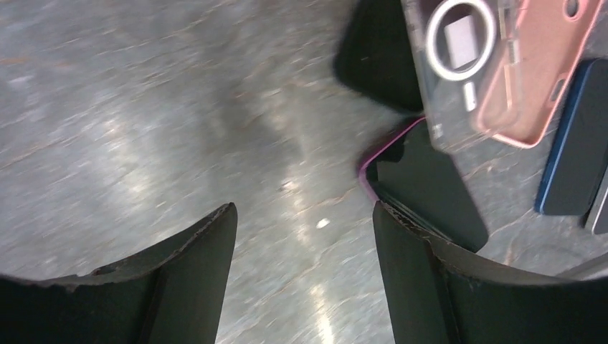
Taken left-right from the claw, the phone case at pixel (374, 68) is located 5cm right.
The approach depth from the fingertips to the phone case at pixel (374, 68) is about 11cm.
